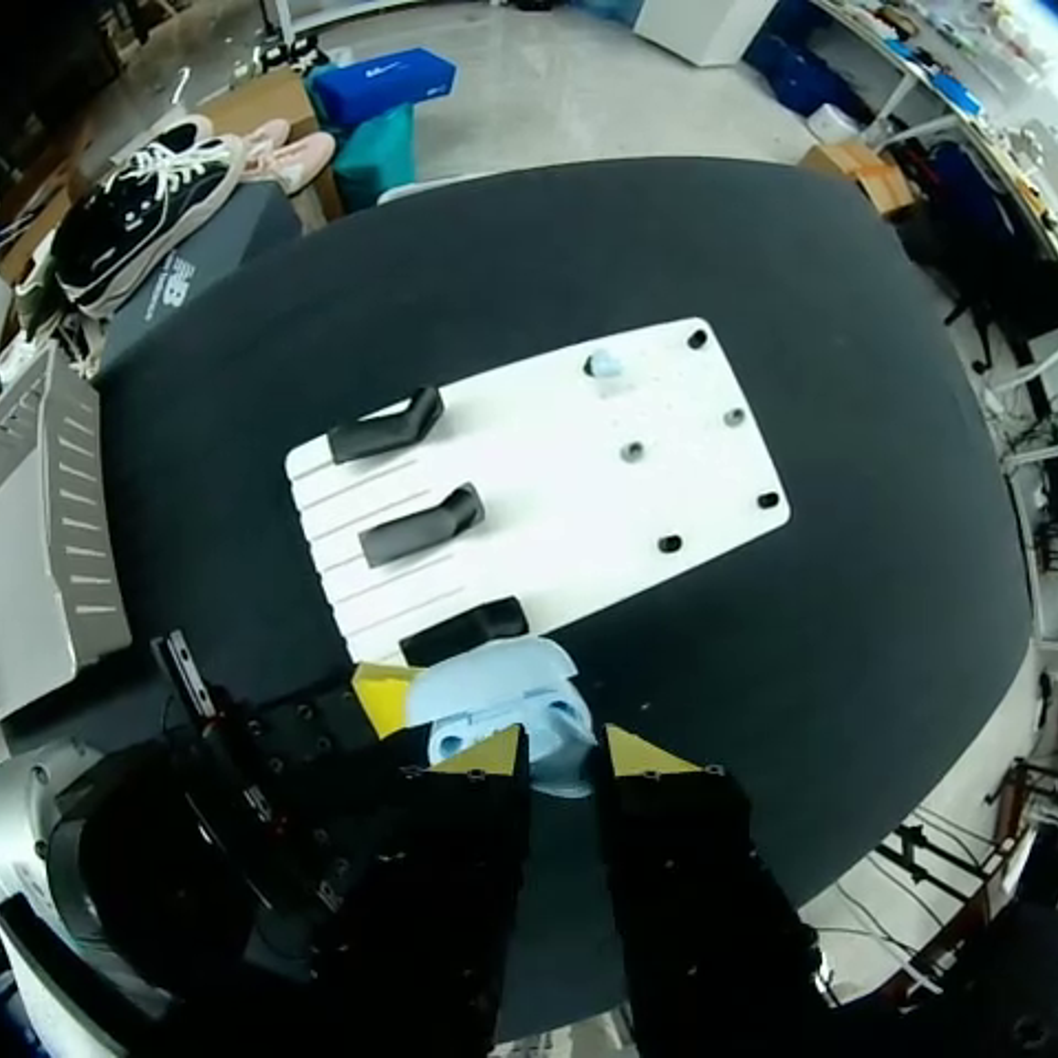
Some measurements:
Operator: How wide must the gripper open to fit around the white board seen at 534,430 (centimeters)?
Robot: Something like 15.9 cm.
